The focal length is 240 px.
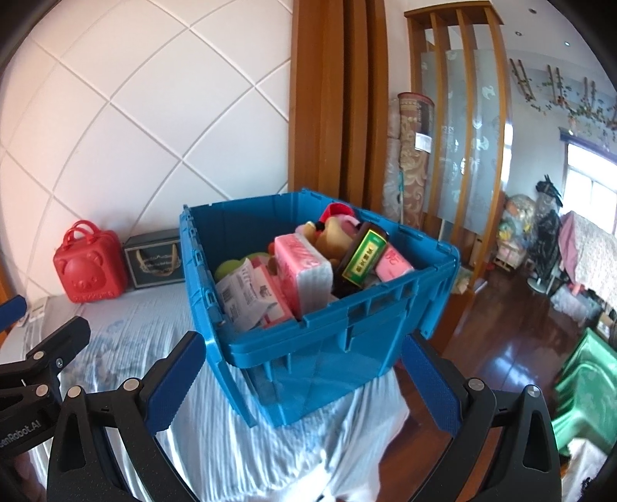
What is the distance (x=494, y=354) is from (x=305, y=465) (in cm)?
190.9

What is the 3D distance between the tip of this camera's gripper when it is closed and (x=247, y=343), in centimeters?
8.7

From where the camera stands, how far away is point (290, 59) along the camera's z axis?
29.19 inches

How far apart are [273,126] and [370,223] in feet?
2.45

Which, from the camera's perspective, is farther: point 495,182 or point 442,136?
point 442,136

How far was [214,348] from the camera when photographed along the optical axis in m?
0.18

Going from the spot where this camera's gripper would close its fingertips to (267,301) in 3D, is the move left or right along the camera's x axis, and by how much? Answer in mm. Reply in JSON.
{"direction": "left", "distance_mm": 43}

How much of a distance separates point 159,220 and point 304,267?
770 millimetres

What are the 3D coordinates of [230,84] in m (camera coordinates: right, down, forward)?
(-0.287, -0.694, 0.697)

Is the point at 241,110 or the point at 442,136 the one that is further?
the point at 442,136

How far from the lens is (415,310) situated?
367mm

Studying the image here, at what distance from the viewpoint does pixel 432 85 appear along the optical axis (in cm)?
101.2

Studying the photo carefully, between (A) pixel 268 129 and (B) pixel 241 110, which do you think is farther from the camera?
(A) pixel 268 129

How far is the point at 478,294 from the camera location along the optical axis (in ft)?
3.77

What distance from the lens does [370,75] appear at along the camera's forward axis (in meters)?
0.82

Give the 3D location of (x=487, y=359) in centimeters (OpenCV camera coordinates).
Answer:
(142.8, 74.6, 132.4)

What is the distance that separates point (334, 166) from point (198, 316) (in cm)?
86.5

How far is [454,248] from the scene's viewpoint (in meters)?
0.36

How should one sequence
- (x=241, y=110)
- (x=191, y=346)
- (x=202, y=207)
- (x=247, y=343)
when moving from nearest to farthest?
(x=191, y=346) → (x=247, y=343) → (x=202, y=207) → (x=241, y=110)

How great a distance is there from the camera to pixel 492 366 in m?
1.26

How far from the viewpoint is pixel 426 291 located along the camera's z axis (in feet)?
1.15

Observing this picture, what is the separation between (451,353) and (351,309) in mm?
1705

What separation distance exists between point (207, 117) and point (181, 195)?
0.32m

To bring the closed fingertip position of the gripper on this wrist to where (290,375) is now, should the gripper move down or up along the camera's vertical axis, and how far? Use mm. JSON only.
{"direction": "down", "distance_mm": 98}

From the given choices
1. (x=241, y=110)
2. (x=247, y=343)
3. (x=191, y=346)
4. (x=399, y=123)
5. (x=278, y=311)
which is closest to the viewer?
(x=191, y=346)

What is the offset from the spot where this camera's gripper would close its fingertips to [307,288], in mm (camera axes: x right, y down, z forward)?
(4, -4, 182)

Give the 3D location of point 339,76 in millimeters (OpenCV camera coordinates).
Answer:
(143, -759, 739)
